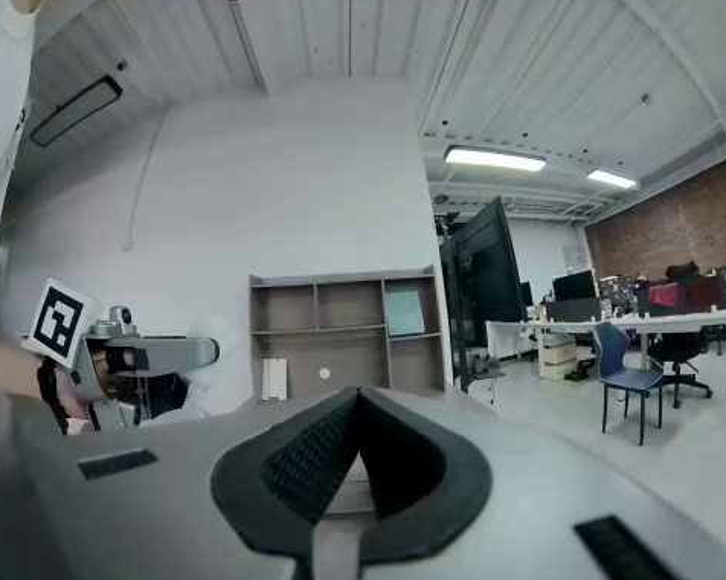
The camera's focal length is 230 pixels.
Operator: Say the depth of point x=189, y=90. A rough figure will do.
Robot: 1191 mm, roughly.
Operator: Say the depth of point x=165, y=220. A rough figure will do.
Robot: I'd estimate 1124 mm.
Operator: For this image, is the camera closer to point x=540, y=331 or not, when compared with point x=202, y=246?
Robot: nope
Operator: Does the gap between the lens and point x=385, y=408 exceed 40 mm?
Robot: yep
